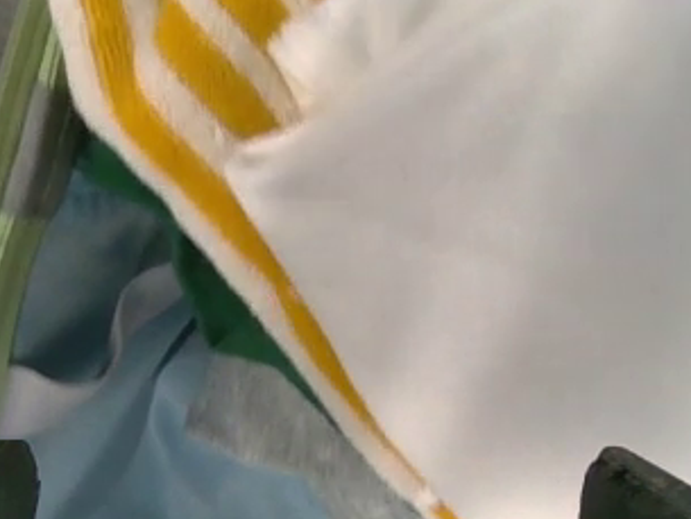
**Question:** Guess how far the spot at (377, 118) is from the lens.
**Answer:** about 181 millimetres

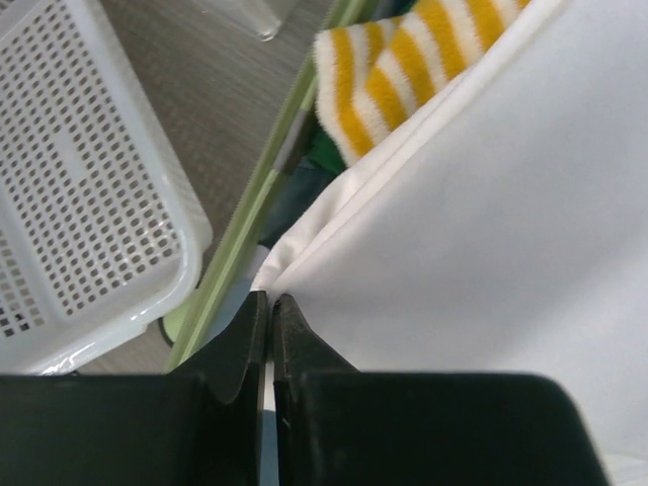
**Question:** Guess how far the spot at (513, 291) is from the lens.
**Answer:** about 158 millimetres

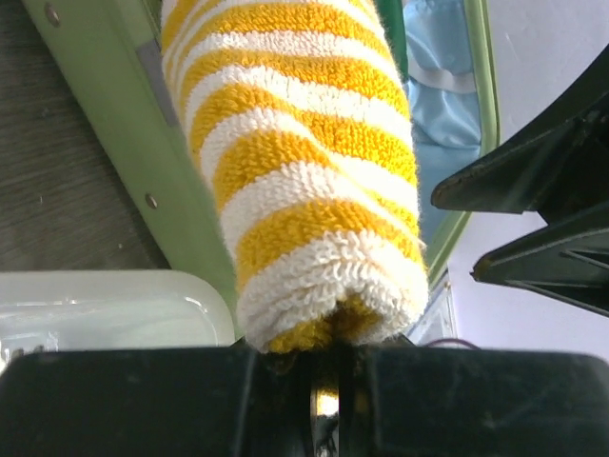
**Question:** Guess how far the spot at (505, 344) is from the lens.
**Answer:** about 685 millimetres

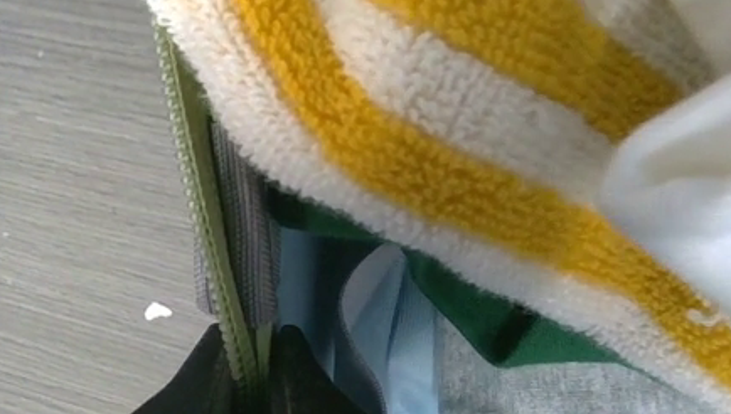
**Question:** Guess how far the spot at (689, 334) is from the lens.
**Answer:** about 129 millimetres

